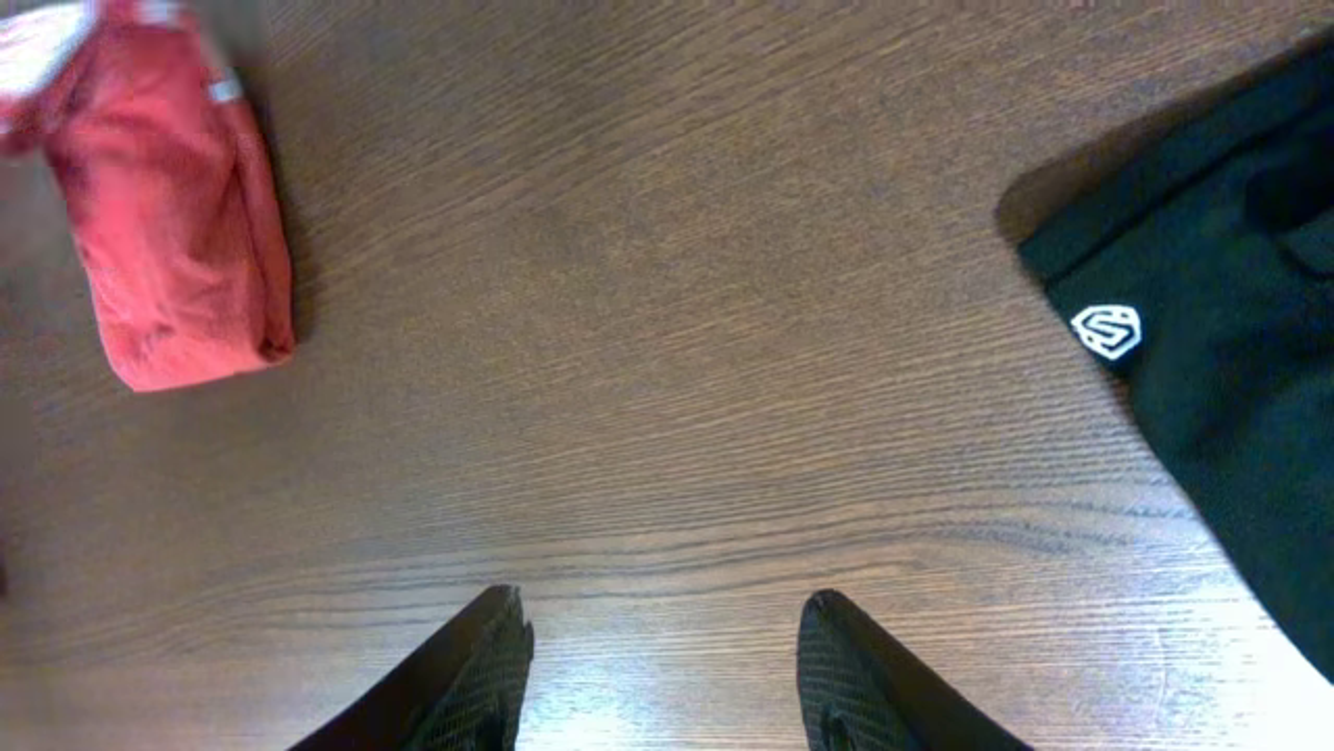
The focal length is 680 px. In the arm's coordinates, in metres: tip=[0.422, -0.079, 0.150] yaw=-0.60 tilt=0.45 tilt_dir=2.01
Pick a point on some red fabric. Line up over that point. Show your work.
Red fabric: pixel (155, 149)
Spot straight below the gripper: (837, 390)
Offset right in the picture ≈ -0.296 m
Offset up in the picture ≈ 0.091 m
Picture right, in the arm's axes = (cos(yaw), sin(yaw)) = (cos(-0.60), sin(-0.60)) = (0.825, -0.565)
Picture up, in the arm's axes = (-sin(yaw), cos(yaw)) = (0.565, 0.825)
Move = offset right × picture right + offset up × picture up = -0.296 × (0.825, -0.565) + 0.091 × (0.565, 0.825) = (-0.193, 0.242) m
Target = tip + move = (0.422, -0.079) + (-0.193, 0.242) = (0.229, 0.163) m
Distance to move = √((-0.193)² + 0.242²) = 0.310 m
Lined up before moving (within 0.02 m)? 0.310 ≥ 0.02, so no
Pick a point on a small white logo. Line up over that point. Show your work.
Small white logo: pixel (1105, 324)
Spot straight below the gripper: (837, 390)
Offset right in the picture ≈ 0.075 m
Offset up in the picture ≈ 0.030 m
Picture right, in the arm's axes = (cos(yaw), sin(yaw)) = (cos(-0.60), sin(-0.60)) = (0.825, -0.565)
Picture up, in the arm's axes = (-sin(yaw), cos(yaw)) = (0.565, 0.825)
Move = offset right × picture right + offset up × picture up = 0.075 × (0.825, -0.565) + 0.030 × (0.565, 0.825) = (0.079, -0.018) m
Target = tip + move = (0.422, -0.079) + (0.079, -0.018) = (0.501, -0.097) m
Distance to move = √(0.079² + (-0.018)²) = 0.081 m
Lined up before moving (within 0.02 m)? 0.081 ≥ 0.02, so no
